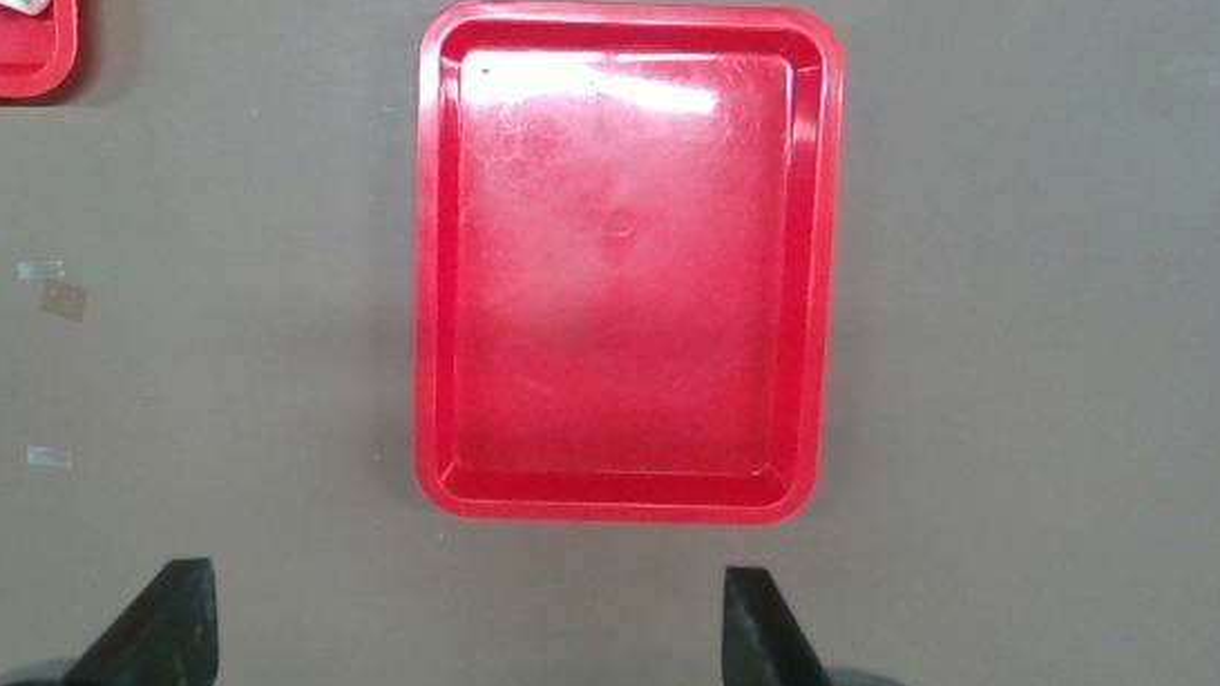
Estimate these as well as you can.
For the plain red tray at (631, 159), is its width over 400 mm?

No.

